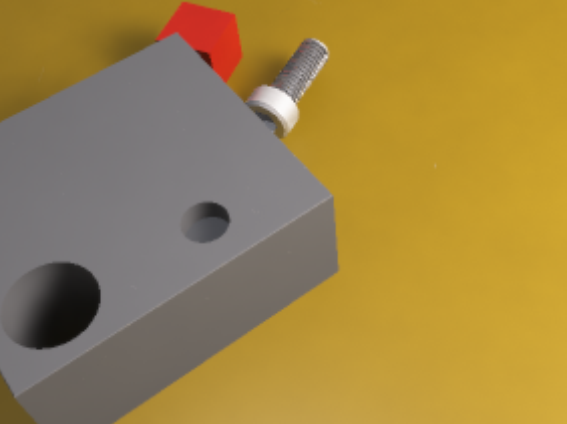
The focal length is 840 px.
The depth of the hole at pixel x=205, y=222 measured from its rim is 1.3 cm.
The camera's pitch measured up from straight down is 36°.
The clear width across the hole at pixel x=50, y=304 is 4.3 cm.
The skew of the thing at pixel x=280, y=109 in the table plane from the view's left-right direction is 61°.
